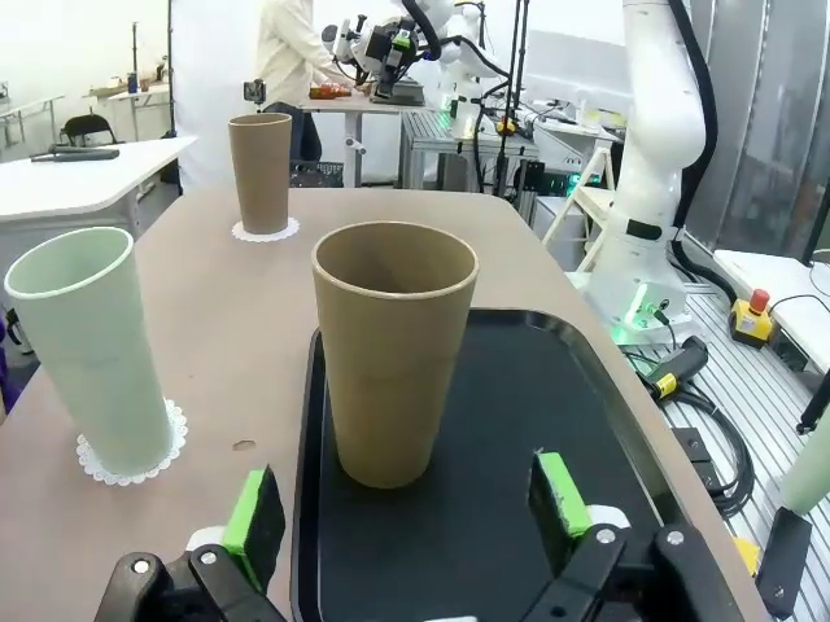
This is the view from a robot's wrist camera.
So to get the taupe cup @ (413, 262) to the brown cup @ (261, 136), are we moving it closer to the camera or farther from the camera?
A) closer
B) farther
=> B)
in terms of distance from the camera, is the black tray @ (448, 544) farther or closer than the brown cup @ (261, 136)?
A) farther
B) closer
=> B)
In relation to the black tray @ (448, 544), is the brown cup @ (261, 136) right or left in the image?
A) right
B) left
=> B)
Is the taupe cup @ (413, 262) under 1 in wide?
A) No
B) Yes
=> A)
